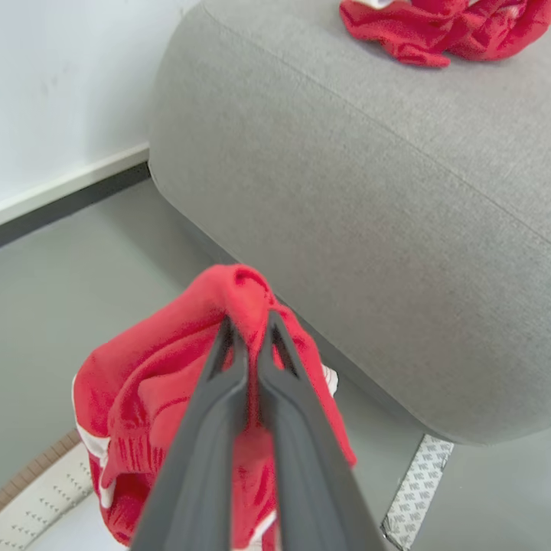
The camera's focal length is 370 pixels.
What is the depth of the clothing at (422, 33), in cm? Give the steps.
True size ≈ 16.6 cm
Edge pixels: (350, 33), (542, 33)
Size in pixels = 542 − 350 = 192 px
Distance from the camera = focal length × true size ÷ size in pixels = 370 × 16.6 ÷ 192 = 32.0 cm
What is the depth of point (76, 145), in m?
0.523
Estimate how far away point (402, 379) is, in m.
0.378
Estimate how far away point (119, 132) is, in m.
0.565
